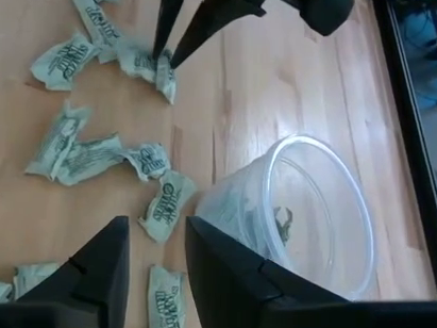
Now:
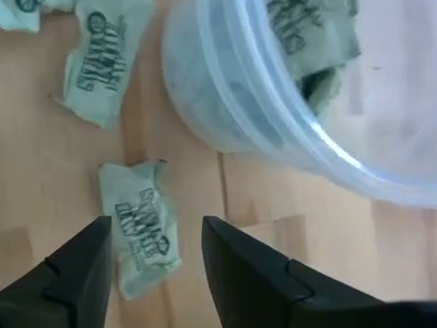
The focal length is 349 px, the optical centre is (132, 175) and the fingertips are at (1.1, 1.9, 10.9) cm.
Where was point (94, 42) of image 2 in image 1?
[164, 197]
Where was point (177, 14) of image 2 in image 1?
[210, 198]
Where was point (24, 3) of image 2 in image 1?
[144, 169]
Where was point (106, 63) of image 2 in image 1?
[168, 210]
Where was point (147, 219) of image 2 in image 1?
[170, 307]
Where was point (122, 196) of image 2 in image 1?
[161, 286]
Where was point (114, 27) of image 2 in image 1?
[175, 193]
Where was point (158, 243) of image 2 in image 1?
[175, 325]
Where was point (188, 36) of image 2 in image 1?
[211, 210]
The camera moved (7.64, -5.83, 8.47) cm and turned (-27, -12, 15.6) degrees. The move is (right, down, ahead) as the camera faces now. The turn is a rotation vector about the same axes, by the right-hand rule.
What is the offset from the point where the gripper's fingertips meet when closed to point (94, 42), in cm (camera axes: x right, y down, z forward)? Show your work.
Same point in image 1: (164, 197)
Lens distortion: small
With the camera's turn undone = (164, 197) rotated by (27, 12, -15.6) degrees = (228, 0)
Disparity in x = 228 - 94 = 134 px
Pixels from centre = 228 - 132 = 96 px
Depth = (focal length × move right - pixels from centre × move ahead) / disparity = (349 × 7.64 - 96 × 8.47) / 134 = (2666.36 - 813.12) / 134 = 1853.24 / 134 = 13.8 cm
Right of the camera = (x - centre x) × depth / focal length = (94 - 132) × 13.8 / 349 = -1.5 cm
Down from the camera = (y - centre y) × depth / focal length = (42 - 175) × 13.8 / 349 = -5.3 cm
From the fingertips = (right, down, depth) - fingertips = (-1.5, -5.3, 13.8) - (1.1, 1.9, 10.9) = (-2.6, -7.2, 2.9) cm
Between the fingers? no
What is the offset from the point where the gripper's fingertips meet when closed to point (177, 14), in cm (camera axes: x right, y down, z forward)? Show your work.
Same point in image 1: (210, 198)
Lens distortion: small
With the camera's turn undone = (210, 198) rotated by (27, 12, -15.6) degrees = (284, -17)
Disparity in x = 284 - 177 = 107 px
Pixels from centre = 284 - 132 = 152 px
Depth = (focal length × move right - pixels from centre × move ahead) / disparity = (349 × 7.64 - 152 × 8.47) / 107 = (2666.36 - 1287.44) / 107 = 1378.92 / 107 = 12.9 cm
Right of the camera = (x - centre x) × depth / focal length = (177 - 132) × 12.9 / 349 = 1.7 cm
Down from the camera = (y - centre y) × depth / focal length = (14 - 175) × 12.9 / 349 = -6.0 cm
From the fingertips = (right, down, depth) - fingertips = (1.7, -6.0, 12.9) - (1.1, 1.9, 10.9) = (0.6, -7.9, 2.0) cm
Between the fingers? no
